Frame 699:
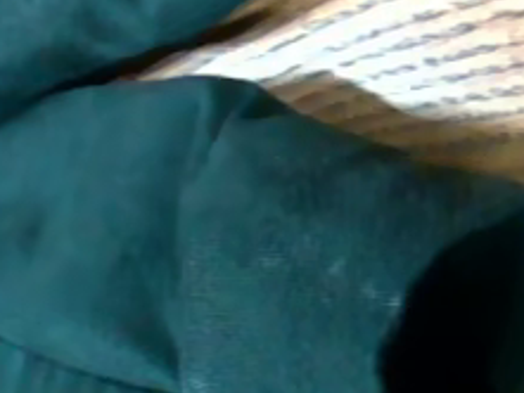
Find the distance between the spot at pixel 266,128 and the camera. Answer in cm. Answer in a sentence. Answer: The spot at pixel 266,128 has a depth from the camera of 12 centimeters.
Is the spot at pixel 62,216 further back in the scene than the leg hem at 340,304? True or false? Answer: True.
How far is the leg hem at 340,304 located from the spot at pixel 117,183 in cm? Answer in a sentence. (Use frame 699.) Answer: distance from the leg hem at 340,304 to the spot at pixel 117,183 is roughly 5 centimeters
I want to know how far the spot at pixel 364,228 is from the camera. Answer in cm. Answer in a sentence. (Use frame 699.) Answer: The spot at pixel 364,228 is at a depth of 10 centimeters.
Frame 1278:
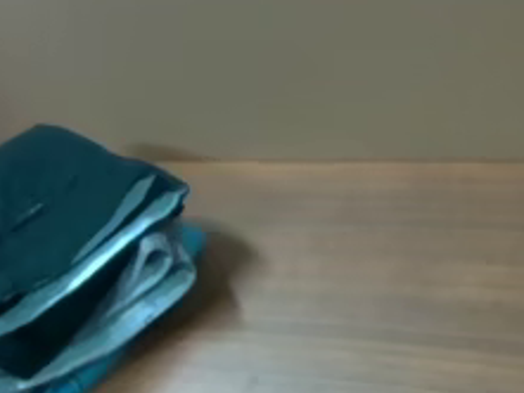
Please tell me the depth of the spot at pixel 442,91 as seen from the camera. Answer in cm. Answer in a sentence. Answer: From where the picture was taken, the spot at pixel 442,91 is about 70 centimeters away.
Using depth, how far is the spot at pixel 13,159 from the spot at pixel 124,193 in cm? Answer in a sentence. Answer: The spot at pixel 13,159 and the spot at pixel 124,193 are 16 centimeters apart.
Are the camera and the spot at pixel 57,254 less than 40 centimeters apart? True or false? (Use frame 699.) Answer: True.
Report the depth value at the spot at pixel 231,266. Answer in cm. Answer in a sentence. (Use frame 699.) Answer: By my estimate, the spot at pixel 231,266 is 12 centimeters from the camera.
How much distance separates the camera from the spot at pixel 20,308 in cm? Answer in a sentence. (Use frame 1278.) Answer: The spot at pixel 20,308 appears at a camera distance of 67 centimeters.
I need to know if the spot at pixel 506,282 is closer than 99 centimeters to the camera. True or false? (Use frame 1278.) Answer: True.
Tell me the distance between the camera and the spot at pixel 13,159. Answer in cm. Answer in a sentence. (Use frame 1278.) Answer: In camera coordinates, the spot at pixel 13,159 has a depth of 83 centimeters.
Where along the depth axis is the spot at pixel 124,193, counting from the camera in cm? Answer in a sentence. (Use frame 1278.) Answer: By my estimate, the spot at pixel 124,193 is 73 centimeters from the camera.
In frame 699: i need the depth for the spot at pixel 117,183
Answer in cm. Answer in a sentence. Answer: From where the picture was taken, the spot at pixel 117,183 is about 14 centimeters away.
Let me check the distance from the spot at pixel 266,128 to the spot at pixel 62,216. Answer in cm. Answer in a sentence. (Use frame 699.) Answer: A string stretched from the spot at pixel 266,128 to the spot at pixel 62,216 would measure 5 centimeters.
